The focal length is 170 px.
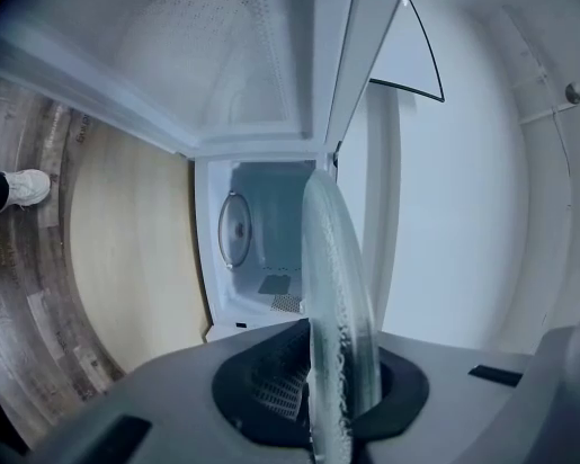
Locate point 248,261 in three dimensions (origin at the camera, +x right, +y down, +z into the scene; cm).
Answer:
(-11.9, 8.4, 47.8)

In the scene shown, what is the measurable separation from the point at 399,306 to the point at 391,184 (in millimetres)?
795

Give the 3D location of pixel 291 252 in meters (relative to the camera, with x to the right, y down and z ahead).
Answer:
(0.003, 0.066, 0.535)

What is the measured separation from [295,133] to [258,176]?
1.051 feet

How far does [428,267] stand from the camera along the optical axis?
845 mm

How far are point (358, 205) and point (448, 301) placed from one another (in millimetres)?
980

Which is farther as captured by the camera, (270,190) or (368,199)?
(368,199)

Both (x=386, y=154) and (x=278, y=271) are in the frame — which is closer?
(x=278, y=271)

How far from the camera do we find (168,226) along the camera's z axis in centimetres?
24.6

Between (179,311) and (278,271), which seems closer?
(179,311)

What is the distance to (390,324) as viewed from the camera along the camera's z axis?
90.7cm

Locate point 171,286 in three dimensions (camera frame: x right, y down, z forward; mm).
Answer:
(-199, 88, 252)

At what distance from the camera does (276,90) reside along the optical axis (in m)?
0.125

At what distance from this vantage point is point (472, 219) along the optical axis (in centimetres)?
77.4

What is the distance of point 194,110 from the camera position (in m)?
0.148

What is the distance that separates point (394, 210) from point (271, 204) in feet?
2.513

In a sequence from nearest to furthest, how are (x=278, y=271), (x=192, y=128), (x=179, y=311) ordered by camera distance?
(x=192, y=128) → (x=179, y=311) → (x=278, y=271)

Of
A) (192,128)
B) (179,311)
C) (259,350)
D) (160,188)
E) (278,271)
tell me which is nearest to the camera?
(259,350)

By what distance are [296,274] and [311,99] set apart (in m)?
0.441

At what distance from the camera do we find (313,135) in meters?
0.180

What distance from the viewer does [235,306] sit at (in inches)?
13.18

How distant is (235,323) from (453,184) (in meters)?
1.337

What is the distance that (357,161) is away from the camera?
38.14 inches
